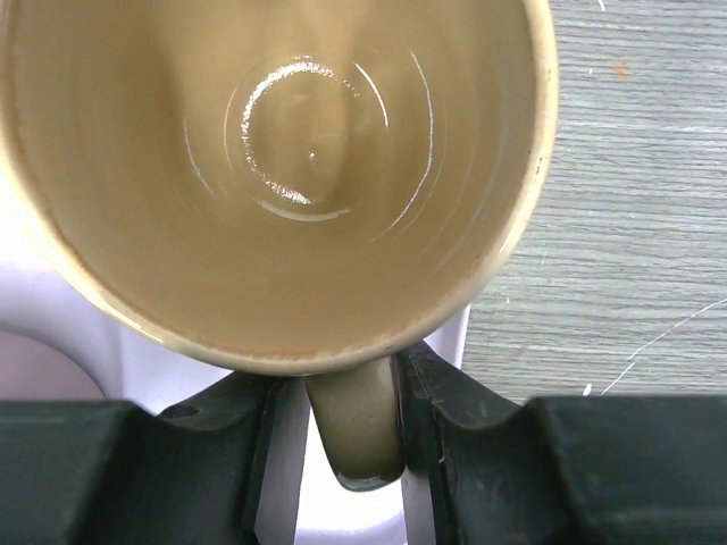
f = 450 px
The estimated depth of pixel (428, 91) from the camera is 11 cm.
The extra depth of pixel (409, 463) over pixel (482, 419) is 3 cm.
From where the picture was taken, pixel (252, 321) is about 9 cm away.
Looking through the camera, pixel (385, 151) is about 13 cm away.
Depth-wise, of pixel (243, 505) and pixel (504, 379), the nearer is pixel (243, 505).
